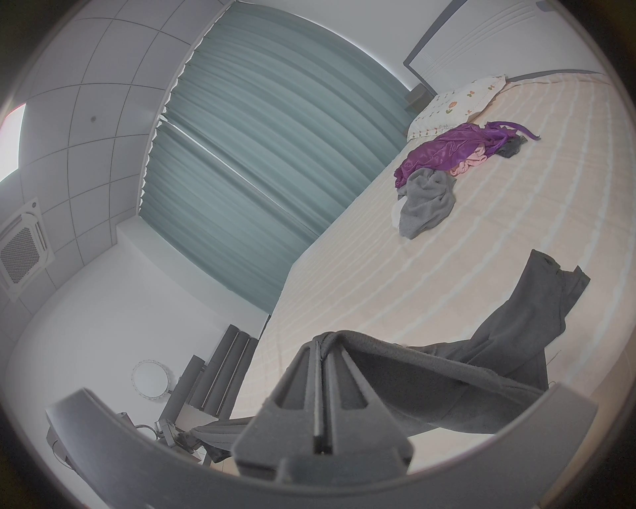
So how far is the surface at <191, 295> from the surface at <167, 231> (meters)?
1.07 m.
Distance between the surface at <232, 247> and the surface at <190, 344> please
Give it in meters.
1.48 m.
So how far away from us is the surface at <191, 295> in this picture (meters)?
2.04 m.
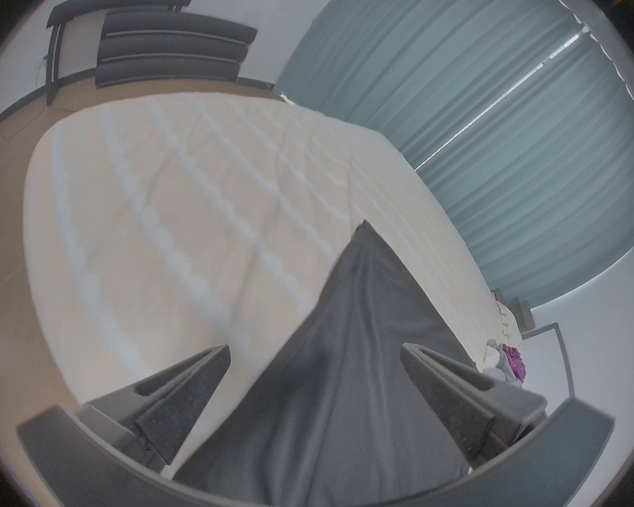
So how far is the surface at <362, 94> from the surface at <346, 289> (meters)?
1.72 m.
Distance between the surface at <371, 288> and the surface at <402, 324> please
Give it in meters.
0.08 m.
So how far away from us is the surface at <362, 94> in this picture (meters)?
1.22 m.
